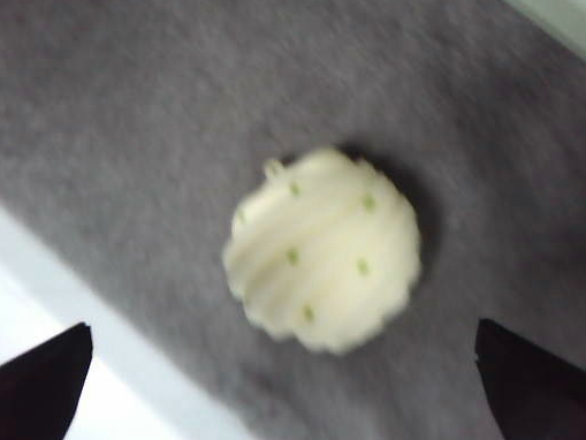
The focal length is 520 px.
Distance from camera to point [522, 206] minus distance to point [546, 439]: what is it? Use a full sentence.
=> Relative to point [546, 439], point [522, 206] is further back by 6.0 cm.
Depth check: which is nearer the camera, the bun near [322, 248] or point [93, 182]? Use a full sentence.
=> Of the bun near [322, 248] and point [93, 182], the camera is closer to the bun near [322, 248].
Measure how far point [81, 419] and the bun near [322, 248] are from each other. Use a full sentence.
=> The bun near [322, 248] lies at a distance from point [81, 419] of about 11.5 cm.
By what amount is point [81, 419] deeper than point [507, 251]? Use a full sentence.
=> From the camera, point [81, 419] is more distant than point [507, 251] by 3.0 cm.
What's the depth to point [444, 285]? Use a full sentence.
=> In camera coordinates, point [444, 285] has a depth of 16.3 cm.
